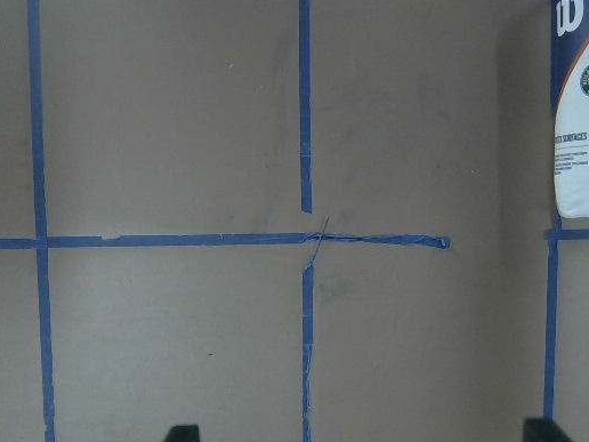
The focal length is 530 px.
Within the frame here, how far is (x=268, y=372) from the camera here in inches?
19.75

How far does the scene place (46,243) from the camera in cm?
49.4

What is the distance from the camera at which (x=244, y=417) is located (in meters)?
0.503

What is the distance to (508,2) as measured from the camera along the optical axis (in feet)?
1.609

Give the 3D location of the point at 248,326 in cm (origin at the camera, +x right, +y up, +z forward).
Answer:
(-4.4, -9.9, 50.0)

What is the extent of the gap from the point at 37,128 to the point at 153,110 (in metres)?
0.105

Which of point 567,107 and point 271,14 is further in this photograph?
point 271,14

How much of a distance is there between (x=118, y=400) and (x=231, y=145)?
262 millimetres

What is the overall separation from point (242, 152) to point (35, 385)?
29.1 cm

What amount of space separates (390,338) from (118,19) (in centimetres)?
38.4

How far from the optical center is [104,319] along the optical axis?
49.8 cm

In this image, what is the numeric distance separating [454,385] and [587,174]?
0.229m

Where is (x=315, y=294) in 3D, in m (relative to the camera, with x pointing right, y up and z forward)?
(0.020, -0.069, 0.499)

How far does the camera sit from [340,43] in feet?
1.606

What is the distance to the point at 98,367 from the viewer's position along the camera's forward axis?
500 mm

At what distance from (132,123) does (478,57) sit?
0.323m

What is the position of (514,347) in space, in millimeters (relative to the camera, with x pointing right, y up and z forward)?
(214, -123, 503)

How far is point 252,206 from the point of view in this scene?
0.495 meters

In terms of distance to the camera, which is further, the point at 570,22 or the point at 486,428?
the point at 486,428

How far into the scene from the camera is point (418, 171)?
49.5 centimetres
